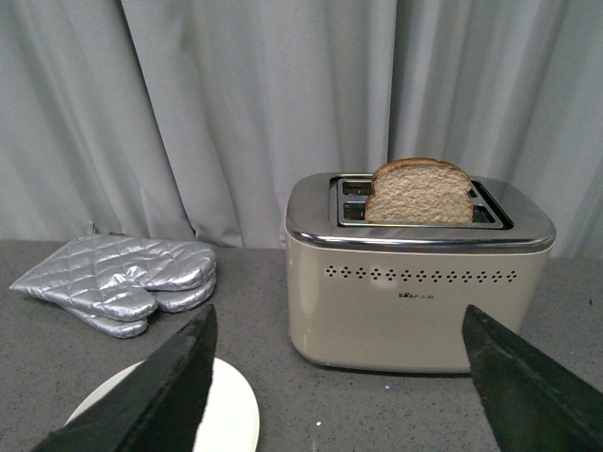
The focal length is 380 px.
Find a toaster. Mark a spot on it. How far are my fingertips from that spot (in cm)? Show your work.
Where the fingertips would meet: at (331, 314), depth ~ 10.0 cm
Toaster: at (382, 292), depth ~ 34.2 cm
Forward = object depth - fingertip depth = 34.2 - 10.0 = 24.2 cm
Right of the fingertips ~ 6.5 cm
Down from the fingertips ~ 3.4 cm
Straight-line distance = sqrt(forward**2 + right**2 + down**2) = sqrt(24.2**2 + 6.5**2 + 3.4**2) = 25.3 cm
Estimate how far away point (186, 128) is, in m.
0.524
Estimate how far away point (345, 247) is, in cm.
32.2
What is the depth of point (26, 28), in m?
0.487
